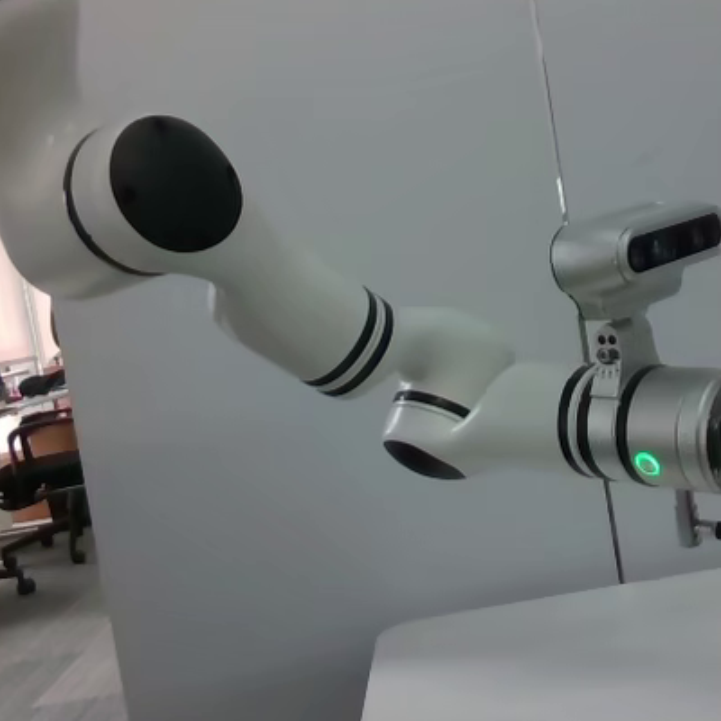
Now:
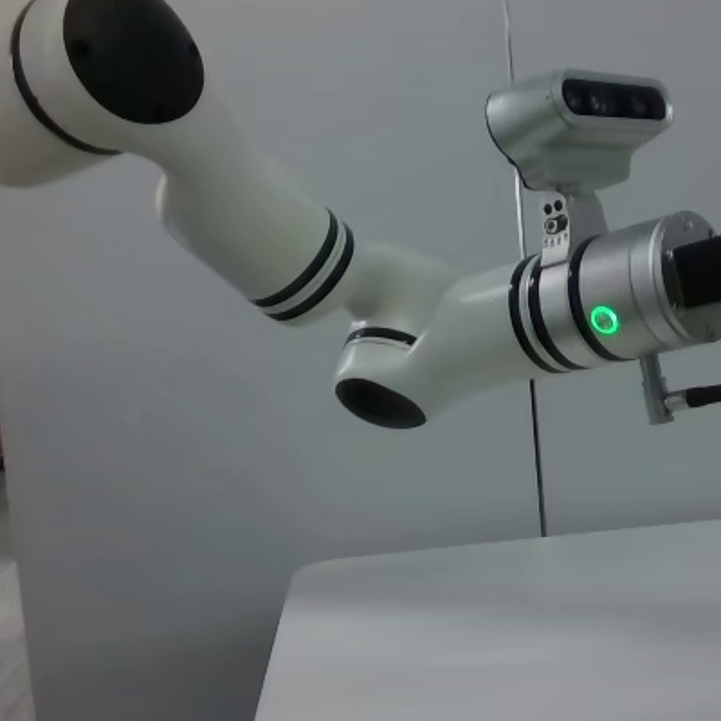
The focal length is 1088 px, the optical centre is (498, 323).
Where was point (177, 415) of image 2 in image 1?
[254, 486]
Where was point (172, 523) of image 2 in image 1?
[256, 592]
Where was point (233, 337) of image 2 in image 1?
[302, 407]
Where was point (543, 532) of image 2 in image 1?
[619, 578]
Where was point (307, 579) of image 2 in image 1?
[390, 641]
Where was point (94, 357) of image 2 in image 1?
[172, 436]
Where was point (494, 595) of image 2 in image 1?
[574, 650]
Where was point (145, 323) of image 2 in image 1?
[217, 399]
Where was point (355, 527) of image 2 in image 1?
[434, 584]
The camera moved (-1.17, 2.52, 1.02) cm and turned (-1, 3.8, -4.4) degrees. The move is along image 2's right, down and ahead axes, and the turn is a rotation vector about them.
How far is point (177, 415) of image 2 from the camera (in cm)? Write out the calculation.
In image 1: (254, 486)
Lens distortion: small
With the camera's turn undone = (254, 486) rotated by (1, -3.8, 4.4) degrees = (166, 447)
Disparity in y = 447 - 415 = 32 px
Pixels from centre = 447 - 323 = 124 px
Depth = (focal length * move down - pixels from centre * move ahead) / disparity = (1088 * 2.52 - 124 * 1.02) / 32 = (2741.76 - 126.48) / 32 = 2615.28 / 32 = 81.7 cm
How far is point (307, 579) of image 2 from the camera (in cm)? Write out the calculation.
In image 1: (390, 641)
Lens distortion: small
With the camera's turn undone = (390, 641) rotated by (1, -3.8, 4.4) degrees = (294, 611)
Disparity in y = 611 - 579 = 32 px
Pixels from centre = 611 - 323 = 288 px
Depth = (focal length * move down - pixels from centre * move ahead) / disparity = (1088 * 2.52 - 288 * 1.02) / 32 = (2741.76 - 293.76) / 32 = 2448 / 32 = 76.5 cm
